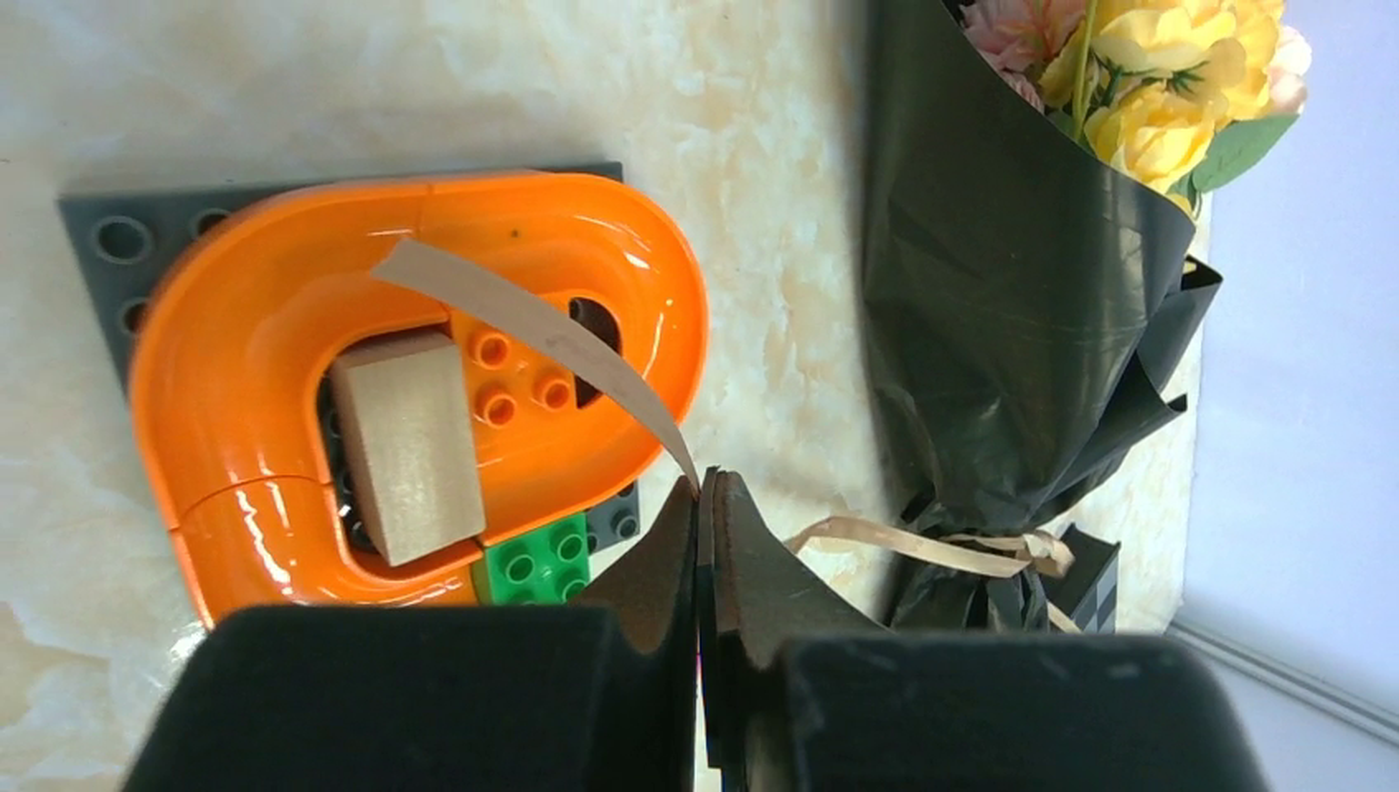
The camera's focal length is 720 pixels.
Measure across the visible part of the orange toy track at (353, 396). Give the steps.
True span ≈ 14.0 cm
Endpoints: (133, 414), (701, 370)
Span in the image = √((701 − 133)² + (414 − 370)²) = 570 px
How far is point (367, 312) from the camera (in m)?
0.155
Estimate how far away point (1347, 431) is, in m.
0.646
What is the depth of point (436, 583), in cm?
18.9
